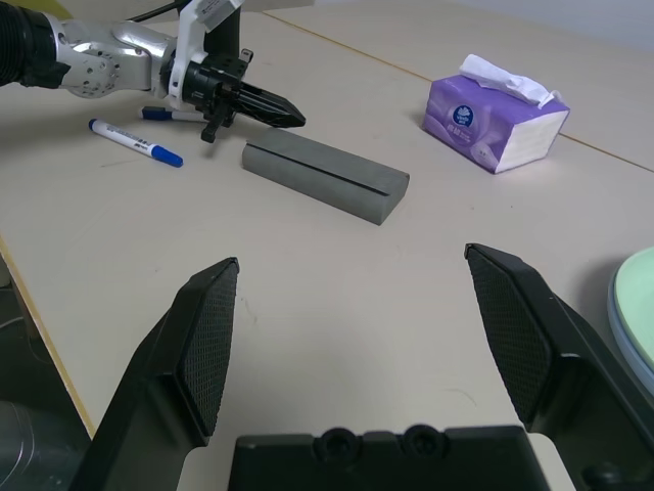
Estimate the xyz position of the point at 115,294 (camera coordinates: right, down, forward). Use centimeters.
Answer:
(-14.4, 3.4, 27.8)

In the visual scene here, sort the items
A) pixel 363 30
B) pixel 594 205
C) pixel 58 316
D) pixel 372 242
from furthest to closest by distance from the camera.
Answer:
pixel 363 30 > pixel 594 205 > pixel 372 242 > pixel 58 316

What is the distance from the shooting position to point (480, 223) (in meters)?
0.370

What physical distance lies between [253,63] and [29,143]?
1.135 feet

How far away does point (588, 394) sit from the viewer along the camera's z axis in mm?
75

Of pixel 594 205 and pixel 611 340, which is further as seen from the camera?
pixel 594 205

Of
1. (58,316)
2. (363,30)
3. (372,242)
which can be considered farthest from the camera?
(363,30)

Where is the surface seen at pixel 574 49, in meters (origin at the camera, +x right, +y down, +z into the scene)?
(0.535, -0.416, 0.842)

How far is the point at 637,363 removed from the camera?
0.791ft

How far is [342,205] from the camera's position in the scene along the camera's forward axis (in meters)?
0.363

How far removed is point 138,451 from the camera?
0.234ft

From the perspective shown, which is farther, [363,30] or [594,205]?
[363,30]

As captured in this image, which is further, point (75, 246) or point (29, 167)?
point (29, 167)

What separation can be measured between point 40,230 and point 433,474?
36.1cm

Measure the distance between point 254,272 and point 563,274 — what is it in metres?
0.250

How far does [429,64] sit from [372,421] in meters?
0.641

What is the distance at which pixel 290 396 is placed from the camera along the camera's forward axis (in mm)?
233

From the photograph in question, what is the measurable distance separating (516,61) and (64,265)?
80.3 centimetres

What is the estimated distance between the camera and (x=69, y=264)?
0.296 metres

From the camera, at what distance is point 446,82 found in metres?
0.457

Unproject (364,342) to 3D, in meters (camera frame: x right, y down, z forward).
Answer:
(0.027, 0.063, 0.264)

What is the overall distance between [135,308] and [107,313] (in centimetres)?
1.7

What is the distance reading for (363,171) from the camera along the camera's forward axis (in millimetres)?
371
